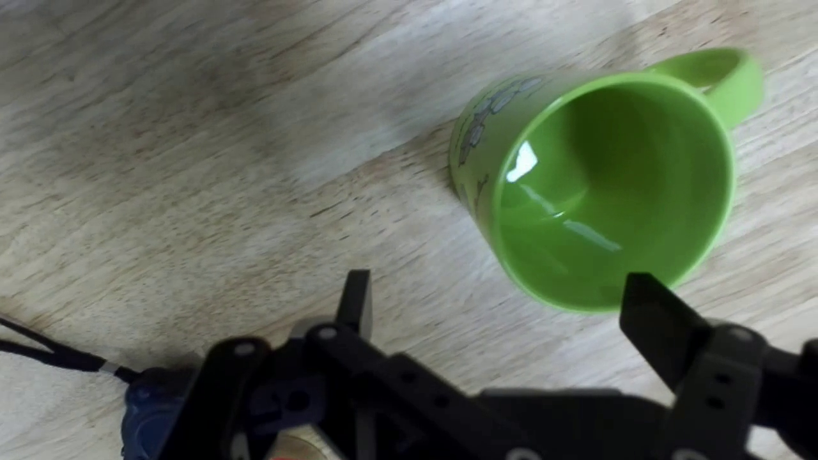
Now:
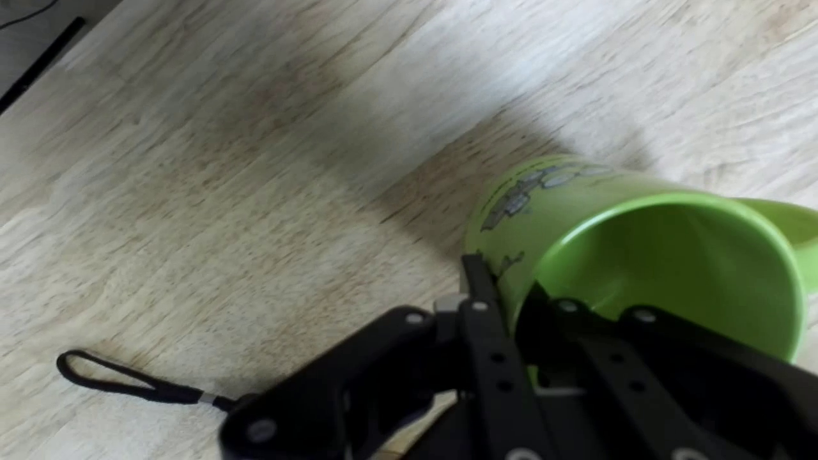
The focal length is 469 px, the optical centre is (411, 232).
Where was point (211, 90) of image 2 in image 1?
[156, 60]
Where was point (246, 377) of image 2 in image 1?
[153, 351]
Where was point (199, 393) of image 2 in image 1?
[101, 362]
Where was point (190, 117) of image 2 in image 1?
[131, 83]
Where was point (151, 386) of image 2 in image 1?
[49, 349]
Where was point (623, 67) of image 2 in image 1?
hidden
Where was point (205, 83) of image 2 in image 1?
[151, 52]
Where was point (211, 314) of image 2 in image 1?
[126, 283]
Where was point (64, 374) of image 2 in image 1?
out of view
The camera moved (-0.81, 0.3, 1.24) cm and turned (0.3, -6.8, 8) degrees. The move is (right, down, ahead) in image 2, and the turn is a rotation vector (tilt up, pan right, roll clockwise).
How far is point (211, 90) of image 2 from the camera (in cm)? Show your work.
In image 1: (156, 60)
Lens distortion: small
With the camera's turn undone = (156, 60) rotated by (-0.3, 6.8, -8) degrees = (205, 104)
Shift in y = 104 - 90 = 14 px
Pixels from centre = 104 - 232 = -128 px
Depth = (focal length * move down - pixels from centre * move ahead) / shift = (469 * 0.3 - (-128) * 1.24) / 14 = (140.7 - (-158.72)) / 14 = 299.42 / 14 = 21.4 cm
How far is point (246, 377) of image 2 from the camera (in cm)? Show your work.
In image 1: (153, 351)
Lens distortion: small
With the camera's turn undone = (153, 351) rotated by (-0.3, 6.8, -8) degrees = (239, 376)
Shift in x = 239 - 246 = -7 px, too small to triangulate
Depth ≈ 27.2 cm
